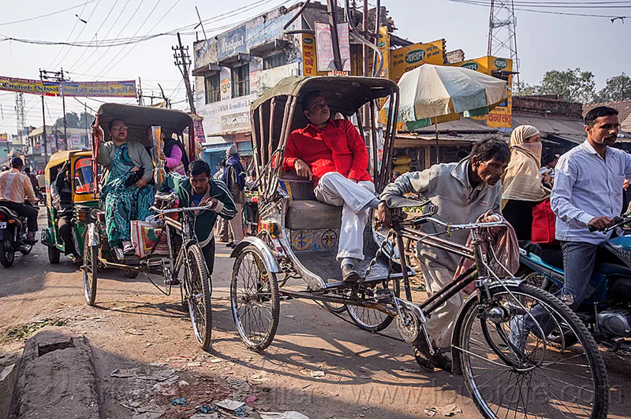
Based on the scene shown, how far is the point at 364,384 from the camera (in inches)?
134

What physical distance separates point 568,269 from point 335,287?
176 cm

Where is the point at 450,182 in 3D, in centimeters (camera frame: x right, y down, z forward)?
(99, -19, 341)

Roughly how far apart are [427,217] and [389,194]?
34 centimetres

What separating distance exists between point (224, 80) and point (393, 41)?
8124 mm

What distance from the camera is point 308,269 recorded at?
4.05 meters

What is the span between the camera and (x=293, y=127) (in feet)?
16.9

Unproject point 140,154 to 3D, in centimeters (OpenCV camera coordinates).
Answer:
(-219, -69, 581)

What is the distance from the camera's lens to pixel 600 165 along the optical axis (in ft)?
11.4

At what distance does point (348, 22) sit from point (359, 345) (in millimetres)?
10163

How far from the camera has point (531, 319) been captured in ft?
8.36

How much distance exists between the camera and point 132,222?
494cm

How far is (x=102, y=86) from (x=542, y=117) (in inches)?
997

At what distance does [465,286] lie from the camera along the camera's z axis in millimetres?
3018

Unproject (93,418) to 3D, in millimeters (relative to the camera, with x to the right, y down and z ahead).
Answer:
(-1265, 1190, 2652)

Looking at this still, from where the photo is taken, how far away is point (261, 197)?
456cm

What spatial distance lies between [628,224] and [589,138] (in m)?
0.71

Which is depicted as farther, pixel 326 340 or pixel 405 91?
pixel 405 91

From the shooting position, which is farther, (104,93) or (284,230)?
(104,93)

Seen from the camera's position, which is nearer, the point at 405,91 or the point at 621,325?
the point at 621,325

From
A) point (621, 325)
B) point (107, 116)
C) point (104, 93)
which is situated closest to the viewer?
point (621, 325)

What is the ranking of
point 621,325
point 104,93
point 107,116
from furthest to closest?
point 104,93 → point 107,116 → point 621,325

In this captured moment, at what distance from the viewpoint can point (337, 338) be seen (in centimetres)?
438
